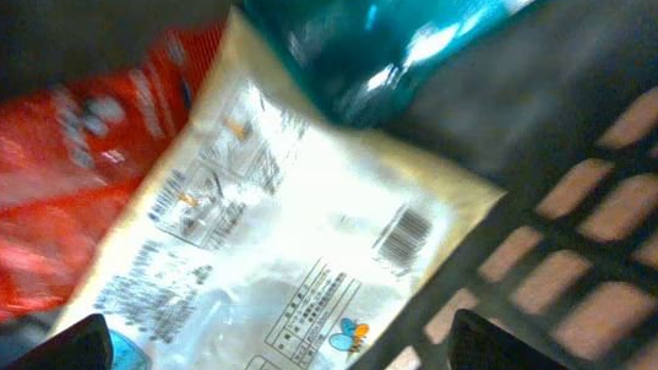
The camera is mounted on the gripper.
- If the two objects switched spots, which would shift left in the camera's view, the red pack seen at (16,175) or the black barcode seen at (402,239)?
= the black barcode
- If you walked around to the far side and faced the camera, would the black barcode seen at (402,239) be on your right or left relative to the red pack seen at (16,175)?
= left
